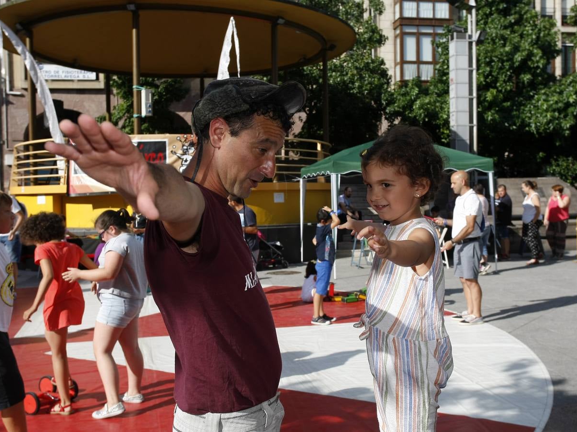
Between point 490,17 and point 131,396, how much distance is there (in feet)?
78.5

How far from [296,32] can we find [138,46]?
198 inches

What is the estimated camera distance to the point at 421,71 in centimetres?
3234

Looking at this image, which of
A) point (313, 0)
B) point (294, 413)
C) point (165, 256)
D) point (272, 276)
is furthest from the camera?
point (313, 0)

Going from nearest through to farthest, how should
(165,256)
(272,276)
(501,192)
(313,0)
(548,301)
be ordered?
1. (165,256)
2. (548,301)
3. (272,276)
4. (501,192)
5. (313,0)

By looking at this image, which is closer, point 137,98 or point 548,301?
point 548,301

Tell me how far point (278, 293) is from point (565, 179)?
18.9 metres

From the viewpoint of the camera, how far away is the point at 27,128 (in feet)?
86.8

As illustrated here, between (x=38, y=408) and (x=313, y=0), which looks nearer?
(x=38, y=408)

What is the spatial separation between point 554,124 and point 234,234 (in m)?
23.7

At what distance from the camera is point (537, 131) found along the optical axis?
2287 centimetres

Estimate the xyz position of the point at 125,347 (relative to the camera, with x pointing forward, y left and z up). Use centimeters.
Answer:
(440, 131, -106)

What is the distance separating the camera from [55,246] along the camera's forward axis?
4.43 meters

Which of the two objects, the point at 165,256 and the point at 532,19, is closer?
the point at 165,256

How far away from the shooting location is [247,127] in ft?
5.32

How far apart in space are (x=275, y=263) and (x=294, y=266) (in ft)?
2.26

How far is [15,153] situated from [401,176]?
620 inches

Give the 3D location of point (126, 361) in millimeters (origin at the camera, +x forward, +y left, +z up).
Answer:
(4443, 1315, -1187)

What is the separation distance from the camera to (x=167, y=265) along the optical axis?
1.51 m

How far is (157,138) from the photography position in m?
13.2

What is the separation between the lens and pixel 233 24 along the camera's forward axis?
9376 millimetres

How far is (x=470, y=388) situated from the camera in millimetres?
4690

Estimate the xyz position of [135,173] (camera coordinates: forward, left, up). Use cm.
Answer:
(117, 33, 9)
